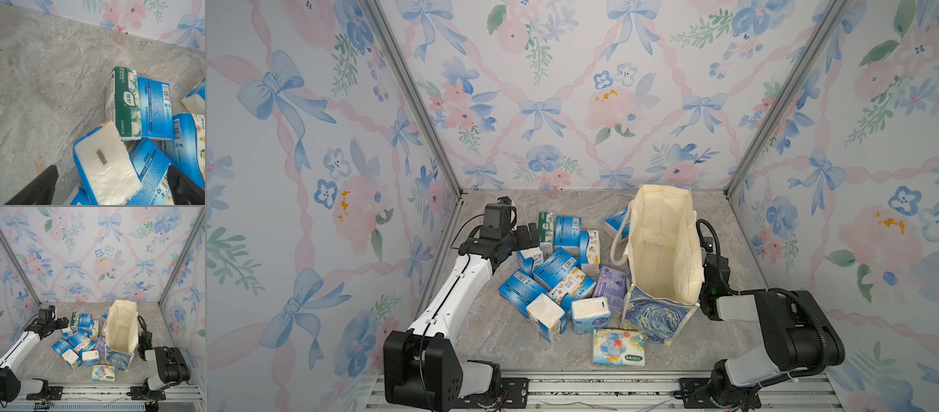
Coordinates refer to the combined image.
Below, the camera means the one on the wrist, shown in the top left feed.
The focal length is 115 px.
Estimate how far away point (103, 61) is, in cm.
34.4
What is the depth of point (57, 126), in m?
0.264
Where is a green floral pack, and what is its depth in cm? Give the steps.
Position in the image: (125, 102)
Endpoints: (118, 66), (125, 140)
Span in the image = √((125 − 118)² + (140 − 66)²) = 74 px
True span ≈ 13.9 cm
Distance = focal length × true span ÷ span in the image = 115 × 13.9 ÷ 74 = 21.6 cm
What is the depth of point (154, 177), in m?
0.213
